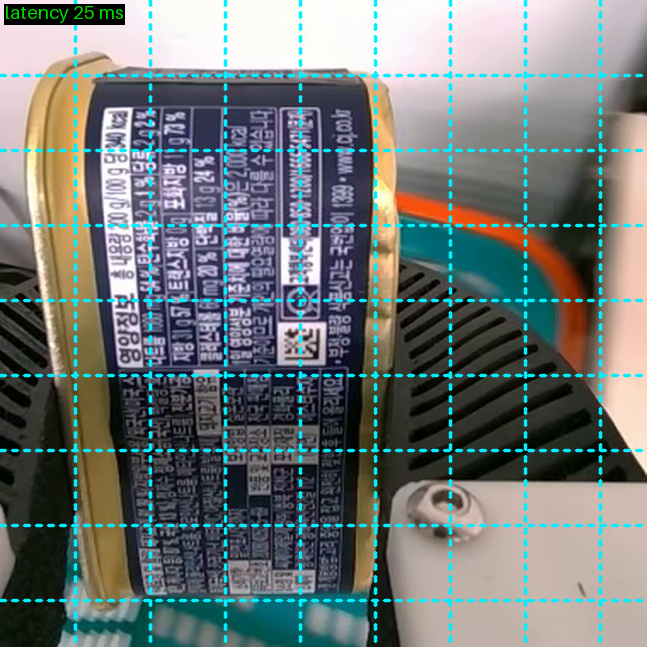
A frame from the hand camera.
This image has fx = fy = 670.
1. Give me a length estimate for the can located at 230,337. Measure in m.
0.084 m
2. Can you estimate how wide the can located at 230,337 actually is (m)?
0.048 m
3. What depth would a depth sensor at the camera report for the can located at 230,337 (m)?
0.094 m
